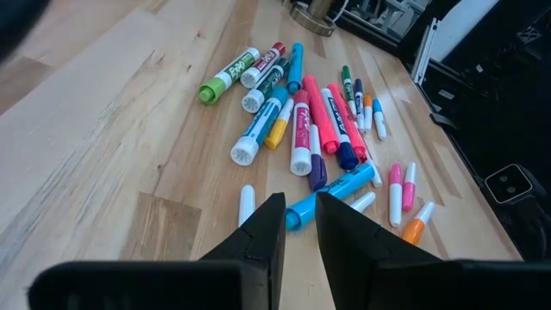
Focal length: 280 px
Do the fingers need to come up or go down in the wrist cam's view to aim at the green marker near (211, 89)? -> Up
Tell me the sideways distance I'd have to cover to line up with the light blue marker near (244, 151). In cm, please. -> Left: 4 centimeters
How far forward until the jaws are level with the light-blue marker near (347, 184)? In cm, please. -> ~12 centimeters
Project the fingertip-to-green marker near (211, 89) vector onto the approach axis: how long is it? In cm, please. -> ~16 centimeters
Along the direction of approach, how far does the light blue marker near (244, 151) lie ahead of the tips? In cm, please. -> ~11 centimeters
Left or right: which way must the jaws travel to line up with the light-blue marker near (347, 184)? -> Right
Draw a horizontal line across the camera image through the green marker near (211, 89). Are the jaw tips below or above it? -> Below
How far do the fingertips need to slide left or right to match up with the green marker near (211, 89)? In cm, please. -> Left: 7 centimeters
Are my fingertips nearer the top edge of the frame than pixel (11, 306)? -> Yes
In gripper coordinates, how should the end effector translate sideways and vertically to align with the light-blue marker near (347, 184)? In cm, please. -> Right: 5 centimeters and down: 5 centimeters
